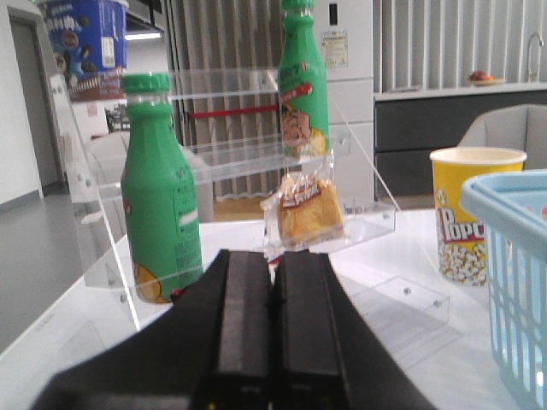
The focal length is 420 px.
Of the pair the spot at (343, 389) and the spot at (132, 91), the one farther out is the spot at (132, 91).
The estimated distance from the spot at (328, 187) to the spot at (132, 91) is 24 cm.
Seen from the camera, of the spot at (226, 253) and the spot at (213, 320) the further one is the spot at (226, 253).
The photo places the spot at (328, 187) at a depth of 49 cm.
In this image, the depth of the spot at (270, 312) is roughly 9 cm.
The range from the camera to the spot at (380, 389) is 7 cm.
